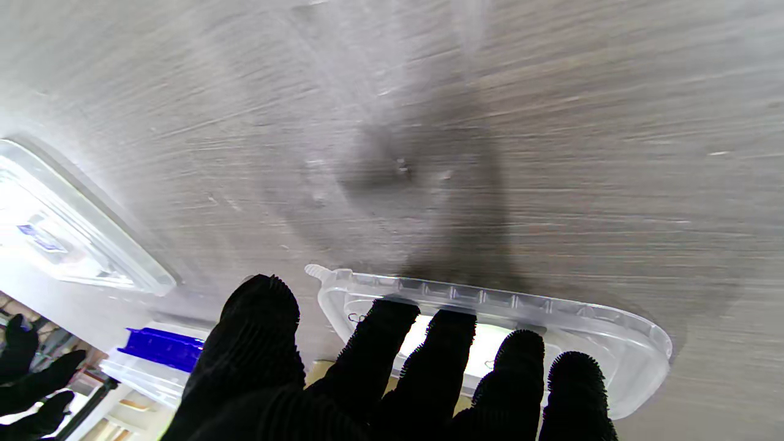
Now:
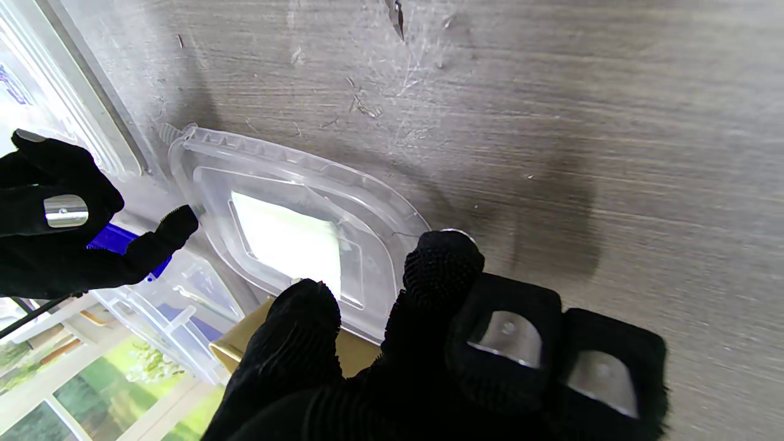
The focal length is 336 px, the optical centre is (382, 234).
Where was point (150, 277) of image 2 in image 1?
hidden
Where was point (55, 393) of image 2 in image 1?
out of view
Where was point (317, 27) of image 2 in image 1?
[337, 187]
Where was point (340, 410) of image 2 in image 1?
on the gripper
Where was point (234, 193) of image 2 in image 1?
hidden
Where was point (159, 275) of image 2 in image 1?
hidden
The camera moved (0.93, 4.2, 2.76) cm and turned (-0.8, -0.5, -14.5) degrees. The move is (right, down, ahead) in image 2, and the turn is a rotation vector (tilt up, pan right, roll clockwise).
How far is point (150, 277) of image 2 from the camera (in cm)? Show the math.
In image 1: hidden, so can't triangulate
Estimated depth ~ 27.5 cm
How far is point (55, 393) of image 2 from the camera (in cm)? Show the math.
In image 1: out of view, so can't triangulate
Estimated depth ~ 62.7 cm
